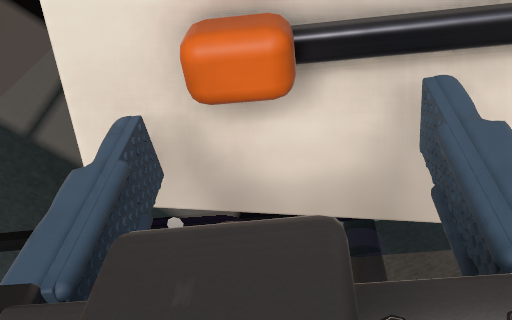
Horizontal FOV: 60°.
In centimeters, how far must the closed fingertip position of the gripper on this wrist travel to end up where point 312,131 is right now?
3.0

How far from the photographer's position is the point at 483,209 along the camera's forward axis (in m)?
0.09

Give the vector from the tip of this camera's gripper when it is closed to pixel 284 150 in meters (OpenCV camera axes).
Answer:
(0.003, 0.006, 0.033)

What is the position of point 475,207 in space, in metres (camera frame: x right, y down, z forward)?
(0.048, 0.010, 0.096)

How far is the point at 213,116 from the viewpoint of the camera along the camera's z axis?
0.18 metres

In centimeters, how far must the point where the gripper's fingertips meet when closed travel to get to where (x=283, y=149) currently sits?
3.3

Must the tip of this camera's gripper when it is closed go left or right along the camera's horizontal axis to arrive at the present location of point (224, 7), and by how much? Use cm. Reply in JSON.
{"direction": "left", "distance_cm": 2.0}

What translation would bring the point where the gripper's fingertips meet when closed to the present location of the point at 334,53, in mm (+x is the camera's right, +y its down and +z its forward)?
(18, -26, -6)

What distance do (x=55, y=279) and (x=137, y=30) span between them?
3.81 inches

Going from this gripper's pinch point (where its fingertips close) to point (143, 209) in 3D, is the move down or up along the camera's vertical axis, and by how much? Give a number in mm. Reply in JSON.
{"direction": "down", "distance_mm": 27}

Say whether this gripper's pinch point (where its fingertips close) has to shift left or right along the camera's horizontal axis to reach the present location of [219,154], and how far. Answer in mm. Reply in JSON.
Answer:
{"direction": "left", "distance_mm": 25}

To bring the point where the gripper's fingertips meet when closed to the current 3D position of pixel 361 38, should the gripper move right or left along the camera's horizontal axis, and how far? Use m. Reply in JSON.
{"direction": "right", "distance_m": 0.026}

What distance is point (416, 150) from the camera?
187mm

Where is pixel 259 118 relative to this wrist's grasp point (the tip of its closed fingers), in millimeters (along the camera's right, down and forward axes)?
(-7, -7, 24)

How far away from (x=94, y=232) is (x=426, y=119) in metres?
0.10

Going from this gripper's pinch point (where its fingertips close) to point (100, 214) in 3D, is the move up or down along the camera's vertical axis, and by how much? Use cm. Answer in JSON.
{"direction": "down", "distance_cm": 2.5}

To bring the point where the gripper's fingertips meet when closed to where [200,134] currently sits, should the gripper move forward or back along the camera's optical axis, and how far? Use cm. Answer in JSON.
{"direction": "forward", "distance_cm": 3.0}

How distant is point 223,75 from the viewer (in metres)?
0.14

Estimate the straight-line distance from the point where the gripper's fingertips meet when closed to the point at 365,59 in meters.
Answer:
0.04

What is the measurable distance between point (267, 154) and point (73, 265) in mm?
104
